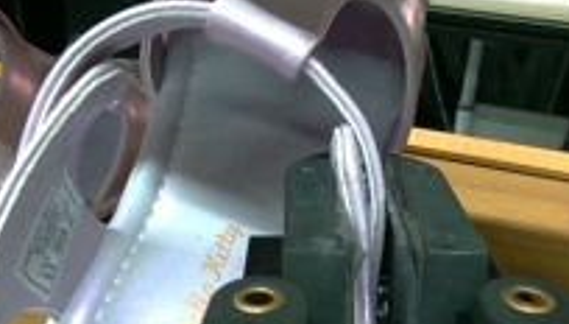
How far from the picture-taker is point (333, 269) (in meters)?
0.080

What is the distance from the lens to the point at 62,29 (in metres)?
1.400

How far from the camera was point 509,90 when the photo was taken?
1.717m

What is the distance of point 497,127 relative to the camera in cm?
156.3

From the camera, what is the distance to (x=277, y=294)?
75 millimetres

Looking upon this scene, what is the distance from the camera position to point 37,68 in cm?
17.7
